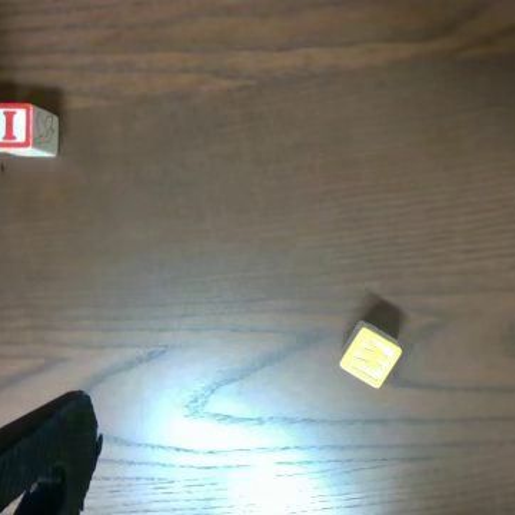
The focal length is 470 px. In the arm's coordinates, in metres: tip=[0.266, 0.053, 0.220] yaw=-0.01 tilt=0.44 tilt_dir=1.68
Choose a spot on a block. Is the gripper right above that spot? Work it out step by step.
Block: pixel (371, 356)
Spot straight below the gripper: (334, 308)
Offset right in the image ≈ 0.024 m
Offset up in the image ≈ -0.027 m
Image right, in the arm's axes = (cos(yaw), sin(yaw)) = (cos(-0.01), sin(-0.01)) = (1.000, -0.010)
Image up, in the arm's axes = (-sin(yaw), cos(yaw)) = (0.010, 1.000)
Move = offset right · image right + offset up · image up = 0.024 · (1.000, -0.010) + (-0.027) · (0.010, 1.000) = (0.024, -0.027) m
New position = tip + move = (0.266, 0.053) + (0.024, -0.027) = (0.290, 0.026) m
Distance to move = √(0.024² + (-0.027)²) = 0.036 m
Lined up (within 0.02 m)? 0.036 ≥ 0.02, so no
